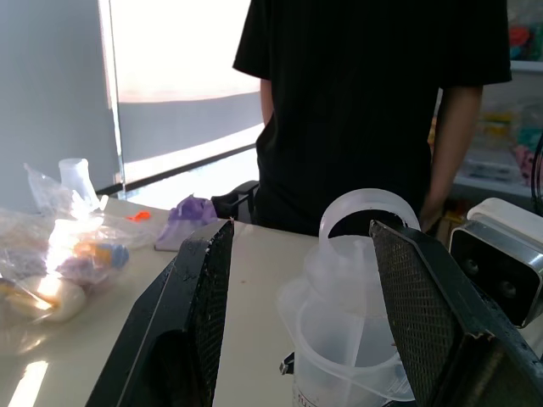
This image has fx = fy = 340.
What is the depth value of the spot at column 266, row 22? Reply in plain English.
I'd say 27.4 inches.
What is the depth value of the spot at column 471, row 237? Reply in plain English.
I'd say 6.2 inches.
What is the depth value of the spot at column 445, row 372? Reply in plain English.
I'd say 2.4 inches.
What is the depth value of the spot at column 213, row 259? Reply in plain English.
I'd say 3.1 inches.
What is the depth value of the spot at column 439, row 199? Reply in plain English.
I'd say 29.9 inches.
